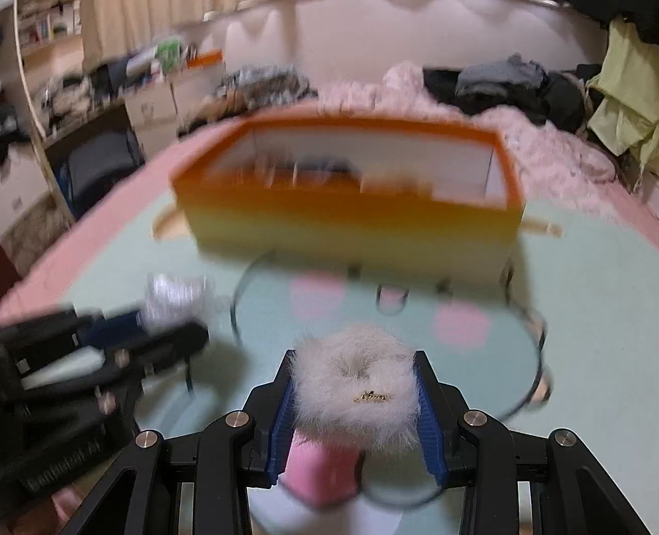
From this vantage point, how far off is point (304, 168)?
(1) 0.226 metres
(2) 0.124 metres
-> (1) 0.226 metres
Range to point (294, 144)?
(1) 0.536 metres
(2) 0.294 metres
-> (2) 0.294 metres
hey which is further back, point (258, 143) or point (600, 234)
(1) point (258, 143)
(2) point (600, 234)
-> (1) point (258, 143)
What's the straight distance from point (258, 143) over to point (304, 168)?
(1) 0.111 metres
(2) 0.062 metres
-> (1) 0.111 metres
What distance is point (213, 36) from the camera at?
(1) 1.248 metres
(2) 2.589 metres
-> (1) 1.248 metres
